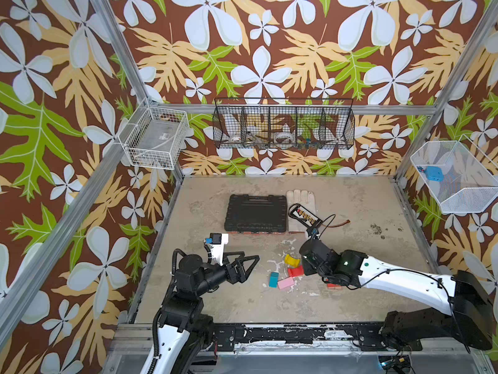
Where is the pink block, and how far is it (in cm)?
(287, 282), 86.7 cm
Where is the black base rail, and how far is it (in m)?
(361, 337), 0.757 m
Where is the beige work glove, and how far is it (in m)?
(307, 198), 1.114 m
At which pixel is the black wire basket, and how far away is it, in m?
(243, 122), 0.980 m
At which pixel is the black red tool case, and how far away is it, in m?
(244, 214), 1.012 m
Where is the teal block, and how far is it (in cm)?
(273, 282), 86.9 cm
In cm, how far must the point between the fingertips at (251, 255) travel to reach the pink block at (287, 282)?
23.8
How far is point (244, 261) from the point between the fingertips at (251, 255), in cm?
8.3
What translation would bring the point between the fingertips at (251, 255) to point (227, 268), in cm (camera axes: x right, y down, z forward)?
-5.2, 1.5, -9.3
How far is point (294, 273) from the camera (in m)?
0.877
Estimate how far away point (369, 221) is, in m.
1.057
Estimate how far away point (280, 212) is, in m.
1.031
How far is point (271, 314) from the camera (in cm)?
81.1
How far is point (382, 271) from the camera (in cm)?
51.3
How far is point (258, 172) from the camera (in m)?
1.264
